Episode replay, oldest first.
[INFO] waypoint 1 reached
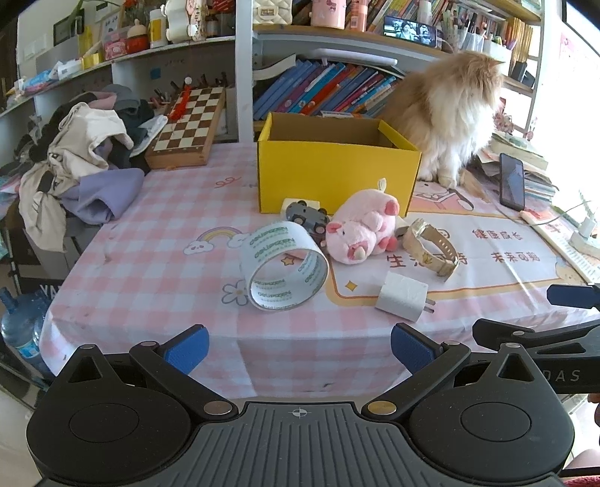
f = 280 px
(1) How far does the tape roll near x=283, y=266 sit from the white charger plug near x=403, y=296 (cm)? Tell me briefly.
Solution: Straight line: 14.7 centimetres.
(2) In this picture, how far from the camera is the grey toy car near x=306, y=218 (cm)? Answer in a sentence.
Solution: I'd estimate 34.8 centimetres.
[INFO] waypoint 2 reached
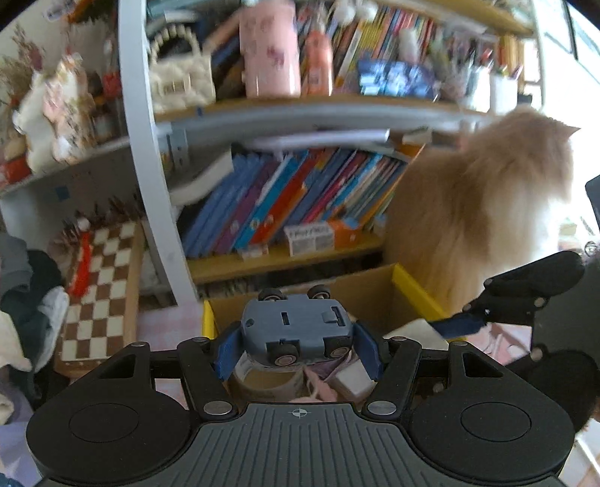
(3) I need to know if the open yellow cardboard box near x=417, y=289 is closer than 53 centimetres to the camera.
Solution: yes
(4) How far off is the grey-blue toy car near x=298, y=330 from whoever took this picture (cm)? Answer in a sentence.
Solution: It's roughly 12.8 centimetres from the lens.
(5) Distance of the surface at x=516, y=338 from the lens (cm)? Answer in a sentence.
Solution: It's roughly 33.6 centimetres from the lens.
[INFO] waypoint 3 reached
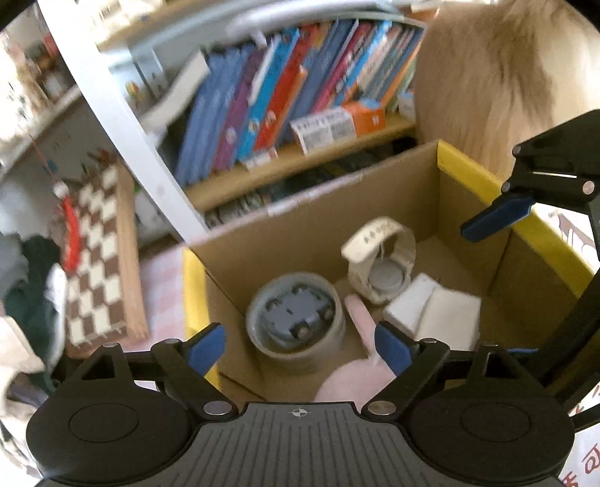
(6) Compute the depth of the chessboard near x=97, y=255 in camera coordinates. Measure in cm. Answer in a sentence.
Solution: It's 31.2 centimetres away.
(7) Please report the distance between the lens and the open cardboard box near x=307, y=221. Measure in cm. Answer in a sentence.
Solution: I'd estimate 23.6 centimetres.
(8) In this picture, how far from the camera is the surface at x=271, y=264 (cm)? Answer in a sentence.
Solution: It's roughly 25.8 centimetres from the lens.
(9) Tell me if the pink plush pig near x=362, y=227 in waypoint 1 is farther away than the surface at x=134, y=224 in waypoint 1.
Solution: no
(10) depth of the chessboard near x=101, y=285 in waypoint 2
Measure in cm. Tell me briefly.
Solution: Roughly 36.6 centimetres from the viewpoint.
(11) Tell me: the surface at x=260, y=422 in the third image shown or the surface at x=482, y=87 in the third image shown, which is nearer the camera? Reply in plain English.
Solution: The surface at x=260, y=422 in the third image shown, I think.
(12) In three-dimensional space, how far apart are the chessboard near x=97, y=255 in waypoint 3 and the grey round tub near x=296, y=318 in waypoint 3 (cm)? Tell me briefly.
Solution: 29.4 centimetres
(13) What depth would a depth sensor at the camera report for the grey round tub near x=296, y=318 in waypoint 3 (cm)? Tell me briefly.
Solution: About 22.7 centimetres from the camera.
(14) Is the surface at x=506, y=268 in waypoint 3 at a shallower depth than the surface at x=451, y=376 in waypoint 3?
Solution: no
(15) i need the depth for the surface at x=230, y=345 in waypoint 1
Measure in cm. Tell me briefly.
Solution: Somewhere near 27.1 centimetres.
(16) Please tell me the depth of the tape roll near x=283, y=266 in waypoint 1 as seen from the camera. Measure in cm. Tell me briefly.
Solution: 34.3 centimetres from the camera.
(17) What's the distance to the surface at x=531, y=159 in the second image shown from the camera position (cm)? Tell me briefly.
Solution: Maybe 22.0 centimetres.
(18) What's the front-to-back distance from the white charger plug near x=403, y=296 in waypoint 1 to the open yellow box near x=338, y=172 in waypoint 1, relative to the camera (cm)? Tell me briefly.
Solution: By about 10.8 centimetres.
